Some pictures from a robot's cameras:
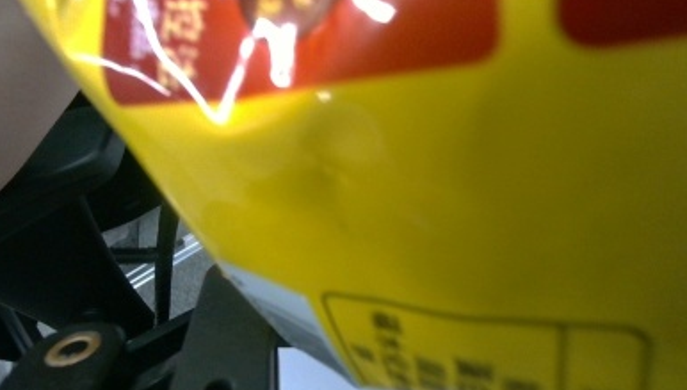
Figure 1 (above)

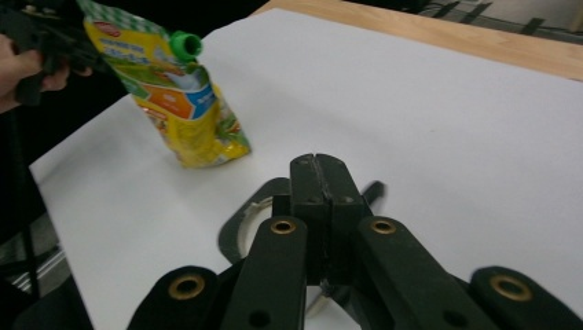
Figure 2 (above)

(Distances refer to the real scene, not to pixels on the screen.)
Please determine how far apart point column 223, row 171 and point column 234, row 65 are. about 222 mm
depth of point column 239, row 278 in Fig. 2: about 56 mm
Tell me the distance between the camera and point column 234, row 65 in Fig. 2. about 500 mm
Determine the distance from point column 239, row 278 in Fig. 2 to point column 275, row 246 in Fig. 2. about 12 mm
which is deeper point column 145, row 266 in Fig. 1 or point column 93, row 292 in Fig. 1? point column 145, row 266 in Fig. 1
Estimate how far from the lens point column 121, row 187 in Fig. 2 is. about 395 mm
